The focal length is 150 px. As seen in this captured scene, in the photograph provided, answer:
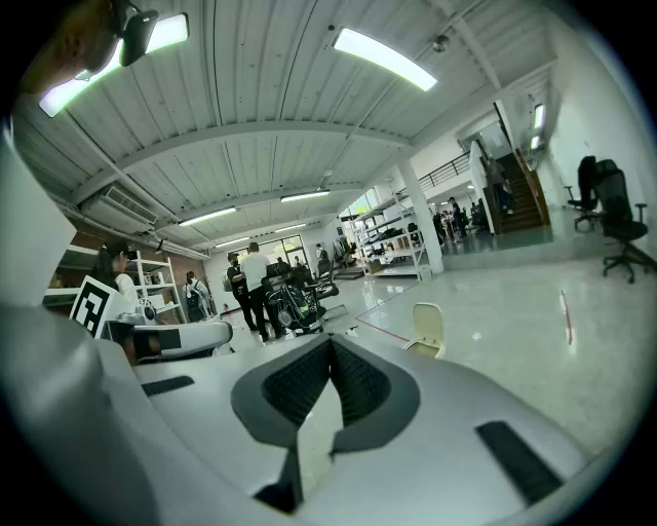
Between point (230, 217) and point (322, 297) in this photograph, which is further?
point (230, 217)

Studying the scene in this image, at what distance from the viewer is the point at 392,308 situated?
2.152 meters

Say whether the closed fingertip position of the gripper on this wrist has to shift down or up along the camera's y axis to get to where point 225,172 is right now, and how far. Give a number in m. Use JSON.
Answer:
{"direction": "up", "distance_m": 1.525}

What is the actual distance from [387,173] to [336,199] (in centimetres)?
176.2

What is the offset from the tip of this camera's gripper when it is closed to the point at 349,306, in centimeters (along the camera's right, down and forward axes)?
(37.8, 81.1, 273.3)

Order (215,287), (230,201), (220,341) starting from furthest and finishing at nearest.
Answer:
(215,287)
(230,201)
(220,341)

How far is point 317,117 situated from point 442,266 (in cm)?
353.2

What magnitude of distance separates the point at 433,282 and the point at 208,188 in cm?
447.7

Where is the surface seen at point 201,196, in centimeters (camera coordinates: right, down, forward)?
(-247.7, -124.1, 236.4)

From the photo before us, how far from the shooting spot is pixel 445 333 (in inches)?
46.72

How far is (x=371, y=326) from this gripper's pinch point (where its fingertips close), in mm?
2008

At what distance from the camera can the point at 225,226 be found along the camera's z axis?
4.096m

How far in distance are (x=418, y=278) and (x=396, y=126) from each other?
292.6 cm

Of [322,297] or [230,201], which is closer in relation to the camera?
[322,297]

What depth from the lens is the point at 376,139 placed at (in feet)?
6.972

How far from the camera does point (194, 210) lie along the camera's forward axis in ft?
8.536

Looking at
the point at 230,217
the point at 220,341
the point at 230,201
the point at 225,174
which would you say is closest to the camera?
the point at 220,341

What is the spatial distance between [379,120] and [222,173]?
270.3 cm

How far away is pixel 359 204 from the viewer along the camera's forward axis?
537.2 cm

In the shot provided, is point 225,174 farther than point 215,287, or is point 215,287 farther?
point 215,287

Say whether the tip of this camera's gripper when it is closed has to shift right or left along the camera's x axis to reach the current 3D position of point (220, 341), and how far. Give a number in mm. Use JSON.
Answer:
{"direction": "left", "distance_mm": 107}

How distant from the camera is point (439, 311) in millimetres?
655

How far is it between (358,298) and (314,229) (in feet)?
9.243

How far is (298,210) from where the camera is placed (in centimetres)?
482.1

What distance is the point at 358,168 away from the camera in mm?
3421

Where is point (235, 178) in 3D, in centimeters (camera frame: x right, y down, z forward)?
(-168.8, -148.1, 233.2)

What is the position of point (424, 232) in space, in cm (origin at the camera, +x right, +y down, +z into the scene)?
(200.0, -59.6, 295.4)
